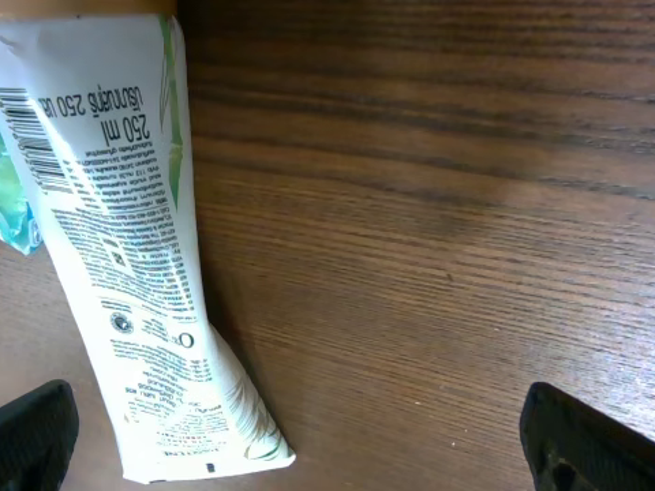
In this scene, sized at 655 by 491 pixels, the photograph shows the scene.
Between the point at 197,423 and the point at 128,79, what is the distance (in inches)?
4.34

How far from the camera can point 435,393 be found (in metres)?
0.151

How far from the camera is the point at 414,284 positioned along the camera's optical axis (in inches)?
5.27

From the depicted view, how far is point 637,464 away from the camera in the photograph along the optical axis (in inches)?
2.66

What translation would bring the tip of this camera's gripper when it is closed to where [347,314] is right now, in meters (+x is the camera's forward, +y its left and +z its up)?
(0.053, -0.014, 0.012)

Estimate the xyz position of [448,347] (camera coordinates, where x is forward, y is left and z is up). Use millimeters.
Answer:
(141, -37, -32)

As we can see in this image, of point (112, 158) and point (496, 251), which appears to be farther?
point (496, 251)

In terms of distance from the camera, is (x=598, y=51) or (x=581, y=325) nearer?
(x=598, y=51)

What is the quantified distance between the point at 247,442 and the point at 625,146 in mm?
148

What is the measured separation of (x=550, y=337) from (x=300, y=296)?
0.075 m

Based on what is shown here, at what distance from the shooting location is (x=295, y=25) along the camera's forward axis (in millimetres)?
110

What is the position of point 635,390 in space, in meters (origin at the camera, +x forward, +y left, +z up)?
(0.127, -0.084, -0.040)

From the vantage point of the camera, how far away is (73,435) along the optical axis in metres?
0.091

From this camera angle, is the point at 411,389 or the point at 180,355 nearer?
the point at 180,355

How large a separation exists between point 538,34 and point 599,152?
29mm

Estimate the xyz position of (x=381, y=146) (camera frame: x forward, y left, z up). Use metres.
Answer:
(0.118, -0.014, 0.026)

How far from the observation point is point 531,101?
102mm

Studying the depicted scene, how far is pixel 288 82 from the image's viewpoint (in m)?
0.117

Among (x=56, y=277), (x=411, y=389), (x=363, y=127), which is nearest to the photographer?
(x=363, y=127)

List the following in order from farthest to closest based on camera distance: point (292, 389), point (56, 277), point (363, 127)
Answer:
point (56, 277), point (292, 389), point (363, 127)

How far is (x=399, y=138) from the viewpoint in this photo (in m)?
0.115

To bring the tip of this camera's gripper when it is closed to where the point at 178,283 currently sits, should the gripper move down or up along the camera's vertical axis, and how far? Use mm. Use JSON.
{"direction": "up", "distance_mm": 25}

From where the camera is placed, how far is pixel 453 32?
100 millimetres

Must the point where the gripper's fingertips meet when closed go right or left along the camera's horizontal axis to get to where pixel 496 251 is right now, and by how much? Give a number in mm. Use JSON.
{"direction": "right", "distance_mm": 52}

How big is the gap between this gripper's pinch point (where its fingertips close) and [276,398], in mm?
92

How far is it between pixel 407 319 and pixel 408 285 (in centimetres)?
1.3

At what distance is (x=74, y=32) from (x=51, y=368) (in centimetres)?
22.0
